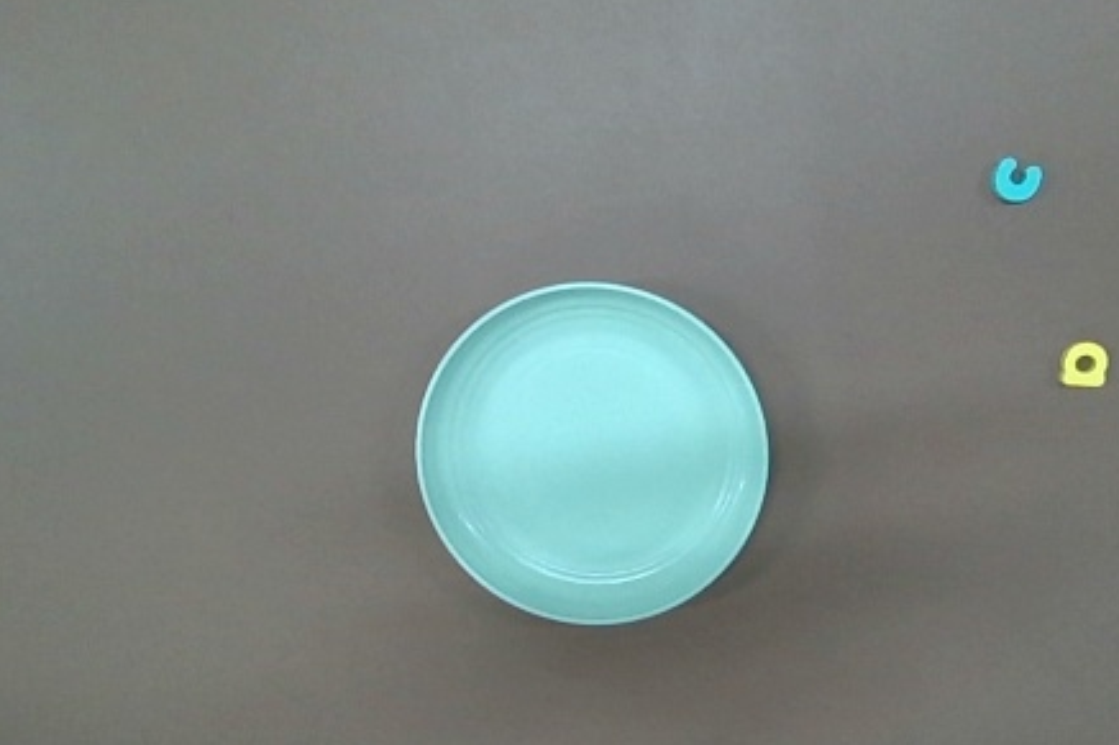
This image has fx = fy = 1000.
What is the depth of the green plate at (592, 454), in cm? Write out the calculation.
True size ≈ 19.9 cm
Edges: (416, 454), (769, 454)
Apparent size = 769 − 416 = 353 px
Distance = focal length × true size / apparent size = 1000 × 19.9 / 353 = 56.4 cm
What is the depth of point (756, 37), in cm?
53.3
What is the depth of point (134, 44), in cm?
54.2
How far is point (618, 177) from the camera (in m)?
0.55
